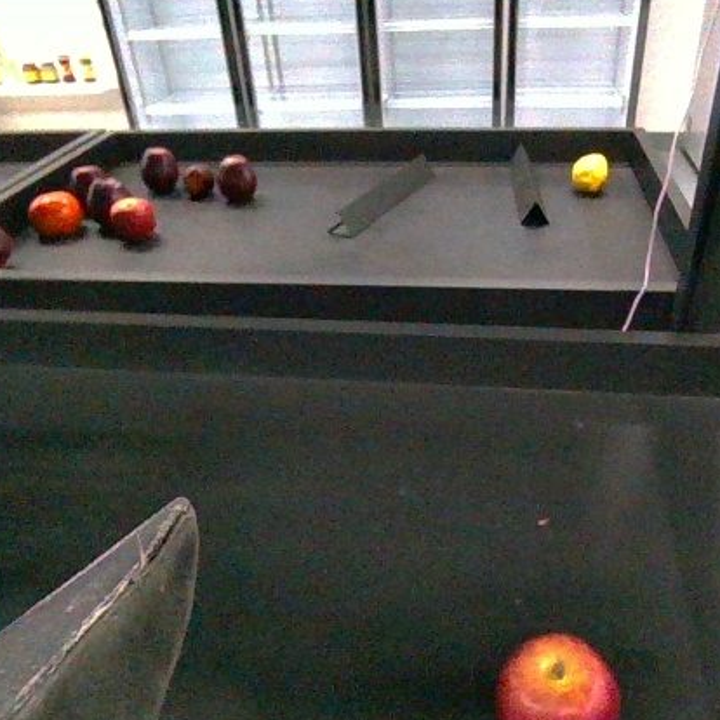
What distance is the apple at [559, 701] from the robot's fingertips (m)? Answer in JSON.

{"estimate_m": 0.380}

